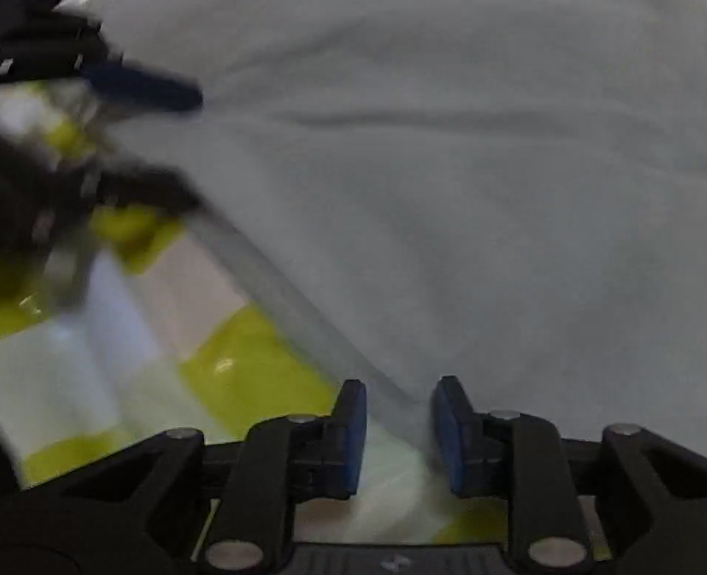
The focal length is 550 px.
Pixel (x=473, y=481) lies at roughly 9.2 cm from the camera.
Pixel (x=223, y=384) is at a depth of 18.2 cm.
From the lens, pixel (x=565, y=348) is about 14.7 cm away.
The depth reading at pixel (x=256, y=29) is 25.9 cm.
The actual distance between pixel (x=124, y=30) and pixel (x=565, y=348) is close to 34.1 cm.
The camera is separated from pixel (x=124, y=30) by 32.3 cm.
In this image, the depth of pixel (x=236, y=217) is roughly 21.1 cm.
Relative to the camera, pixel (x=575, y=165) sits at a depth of 17.0 cm.
